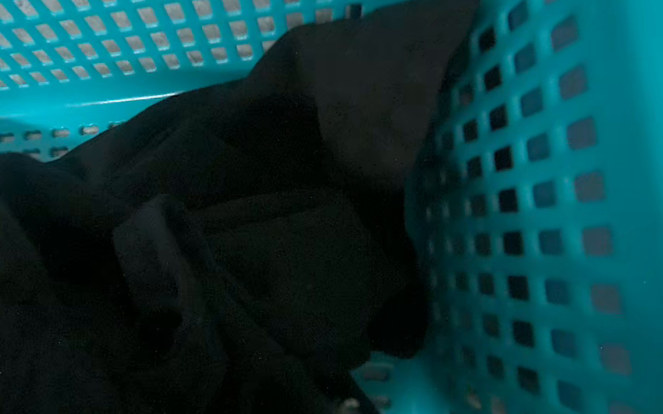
Q: Depth to the spot at 230,72, please. Round it.
A: 19 cm.
Q: how far is the spot at 298,248 from the spot at 347,250 in real life
Round it.
A: 2 cm.
Q: In terms of depth, which comes first from the camera: the spot at 227,70 or the spot at 346,211?
A: The spot at 346,211.
Q: From where the camera is, is the spot at 184,181 the more distant one compared to the spot at 114,117?
A: No.
Q: What's the camera's distance to the spot at 298,248? Round it.
A: 13 cm.
Q: What is the distance between the camera and the spot at 347,250? Round it.
A: 14 cm.
